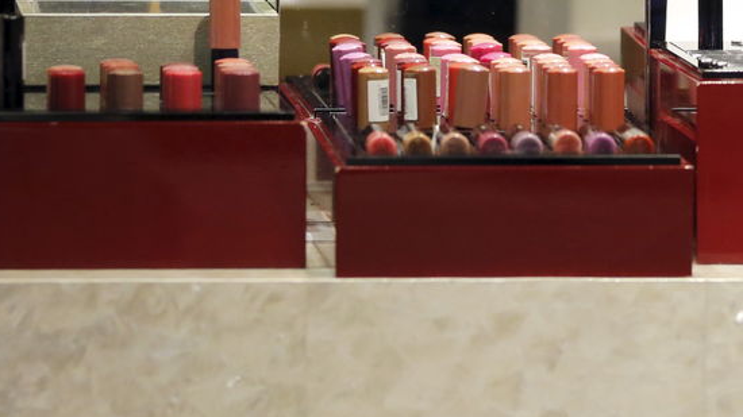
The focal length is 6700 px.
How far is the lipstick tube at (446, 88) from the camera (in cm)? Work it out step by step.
Edge pixels: (470, 56), (440, 114)
Physical size ≈ 4.4 cm
Size in the image = √((470 − 440)² + (114 − 56)²) = 65 px
Depth = focal length × physical size / size in the image = 6700 × 4.4 / 65 = 453.5 cm
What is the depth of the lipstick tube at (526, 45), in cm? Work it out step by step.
Edge pixels: (507, 46), (549, 46)
Physical size ≈ 2.9 cm
Size in the image = 549 − 507 = 42 px
Depth = focal length × physical size / size in the image = 6700 × 2.9 / 42 = 462.6 cm
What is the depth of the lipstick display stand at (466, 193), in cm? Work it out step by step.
Edge pixels: (331, 175), (693, 175)
Physical size ≈ 23.9 cm
Size in the image = 693 − 331 = 362 px
Depth = focal length × physical size / size in the image = 6700 × 23.9 / 362 = 442.3 cm
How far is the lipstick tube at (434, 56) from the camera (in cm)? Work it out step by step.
Edge pixels: (424, 40), (440, 94)
Physical size ≈ 3.9 cm
Size in the image = √((440 − 424)² + (94 − 40)²) = 56 px
Depth = focal length × physical size / size in the image = 6700 × 3.9 / 56 = 466.6 cm
